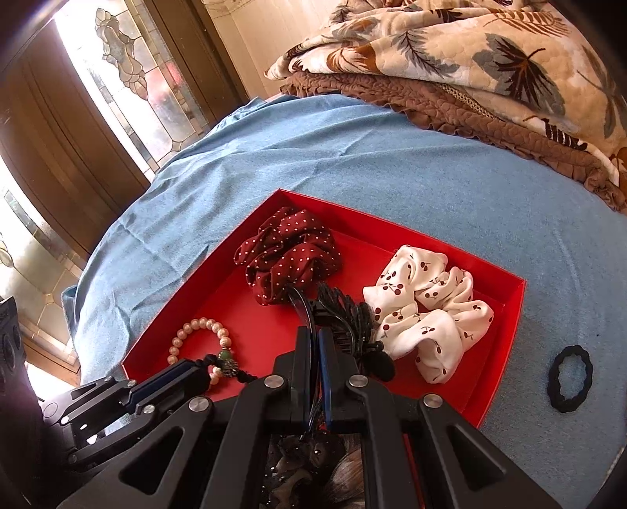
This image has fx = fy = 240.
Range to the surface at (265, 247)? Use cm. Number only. 19.2
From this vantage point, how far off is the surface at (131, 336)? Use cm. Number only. 21.2
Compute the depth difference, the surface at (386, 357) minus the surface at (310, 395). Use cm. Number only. 3.8
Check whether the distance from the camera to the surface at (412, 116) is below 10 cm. No.
